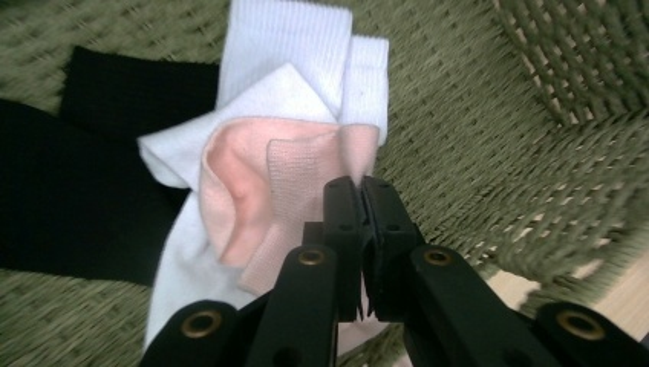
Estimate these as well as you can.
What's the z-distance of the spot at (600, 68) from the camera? 20.6 centimetres
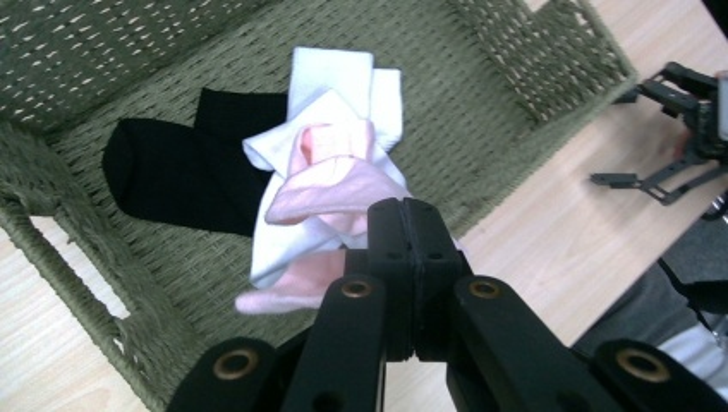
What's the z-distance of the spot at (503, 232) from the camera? 37.0 centimetres
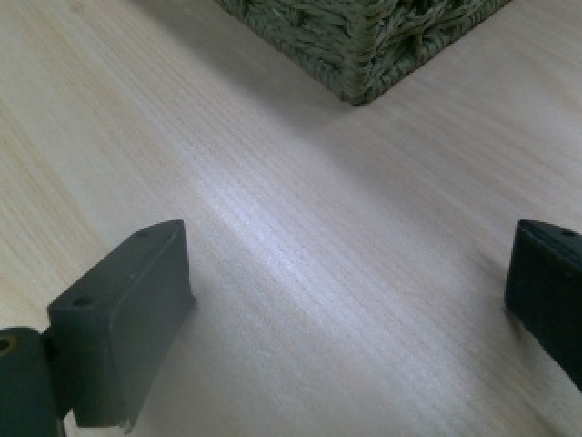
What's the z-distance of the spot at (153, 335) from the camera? 6.7 centimetres
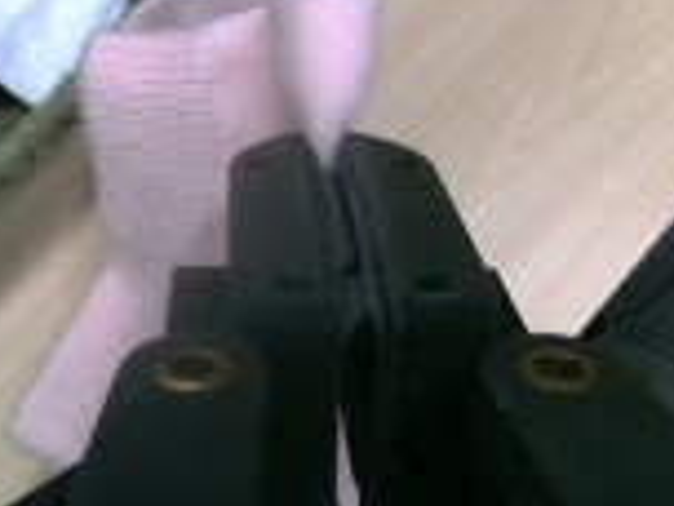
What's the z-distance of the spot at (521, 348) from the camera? 7.7 centimetres
